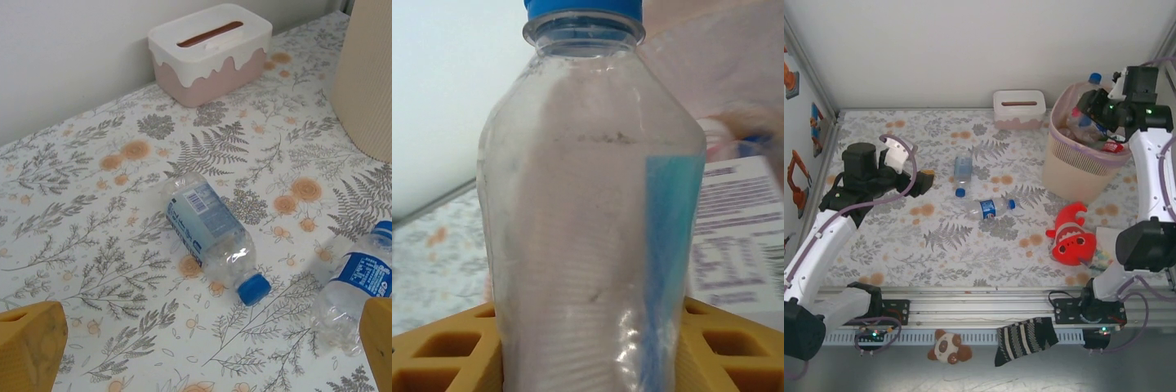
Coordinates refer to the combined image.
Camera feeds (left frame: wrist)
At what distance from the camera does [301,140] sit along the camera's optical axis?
489 millimetres

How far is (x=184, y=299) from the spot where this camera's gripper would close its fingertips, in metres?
0.27

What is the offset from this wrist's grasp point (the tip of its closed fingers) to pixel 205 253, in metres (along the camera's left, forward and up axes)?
(-0.006, 0.238, -0.024)

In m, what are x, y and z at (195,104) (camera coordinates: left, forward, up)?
(0.000, 0.532, 0.151)

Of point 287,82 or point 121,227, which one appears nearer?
point 121,227

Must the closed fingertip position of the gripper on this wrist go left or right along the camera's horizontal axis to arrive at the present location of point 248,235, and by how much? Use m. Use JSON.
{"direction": "right", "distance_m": 0.052}

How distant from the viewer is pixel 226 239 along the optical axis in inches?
13.07

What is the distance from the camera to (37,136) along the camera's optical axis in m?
0.50

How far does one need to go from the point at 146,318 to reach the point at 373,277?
229 millimetres

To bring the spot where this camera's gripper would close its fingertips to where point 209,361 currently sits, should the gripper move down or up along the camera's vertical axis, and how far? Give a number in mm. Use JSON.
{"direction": "down", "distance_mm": 126}

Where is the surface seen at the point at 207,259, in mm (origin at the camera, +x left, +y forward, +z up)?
(-12, 332, -65)

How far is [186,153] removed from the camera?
0.48m

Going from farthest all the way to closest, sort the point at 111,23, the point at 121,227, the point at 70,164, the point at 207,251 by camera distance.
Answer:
1. the point at 111,23
2. the point at 70,164
3. the point at 121,227
4. the point at 207,251

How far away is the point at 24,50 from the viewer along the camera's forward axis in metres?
0.47

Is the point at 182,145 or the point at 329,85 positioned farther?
the point at 329,85

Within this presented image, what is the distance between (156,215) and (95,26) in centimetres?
32.1

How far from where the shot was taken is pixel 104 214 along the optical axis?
0.41 metres

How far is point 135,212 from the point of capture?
417 millimetres

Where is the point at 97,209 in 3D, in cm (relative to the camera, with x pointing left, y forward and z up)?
(12.8, 42.0, -1.7)

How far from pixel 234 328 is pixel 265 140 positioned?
0.28 m

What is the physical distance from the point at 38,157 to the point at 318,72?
51.2cm

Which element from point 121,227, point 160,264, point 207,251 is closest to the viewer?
point 207,251

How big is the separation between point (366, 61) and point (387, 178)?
16.1cm

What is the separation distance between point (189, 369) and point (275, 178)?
0.864ft

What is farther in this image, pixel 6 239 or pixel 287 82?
pixel 287 82

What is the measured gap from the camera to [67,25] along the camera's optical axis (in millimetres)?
478

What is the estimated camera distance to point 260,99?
0.55 meters
